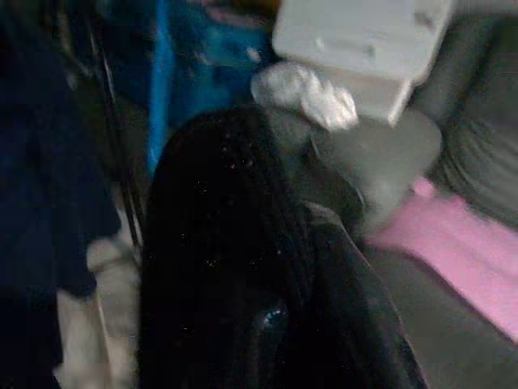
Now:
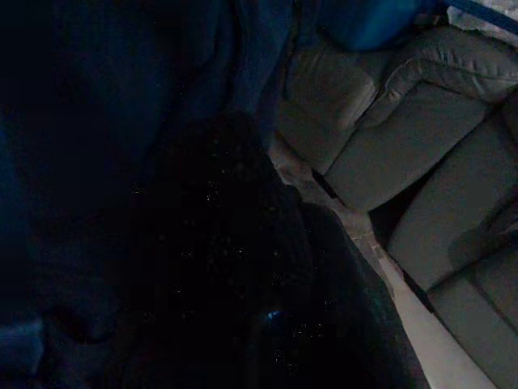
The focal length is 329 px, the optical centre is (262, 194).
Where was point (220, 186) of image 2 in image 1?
moved
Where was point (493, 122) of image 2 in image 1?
[301, 172]
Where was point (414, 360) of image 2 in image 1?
on the gripper
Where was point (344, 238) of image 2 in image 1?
on the gripper
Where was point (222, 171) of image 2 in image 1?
moved
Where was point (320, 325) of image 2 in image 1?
on the gripper
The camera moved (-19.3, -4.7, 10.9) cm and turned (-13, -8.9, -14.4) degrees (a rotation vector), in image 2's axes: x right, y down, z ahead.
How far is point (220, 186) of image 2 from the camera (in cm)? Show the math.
Same point in image 1: it moved, so can't triangulate
Depth: about 6.2 cm
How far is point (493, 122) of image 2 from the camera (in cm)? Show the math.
Same point in image 1: (301, 172)
Lens distortion: small
Without the rotation = (301, 172) rotated by (13, 8.9, 14.4) degrees = (371, 111)
Disparity in x = 371 - 493 = -122 px
Pixels from centre = 371 - 262 = 109 px
Depth = (focal length * move right - pixels from centre * move ahead) / disparity = (329 * (-19.3) - 109 * 10.9) / (-122) = (-6349.7 - 1188.1) / (-122) = -7537.8 / (-122) = 61.8 cm
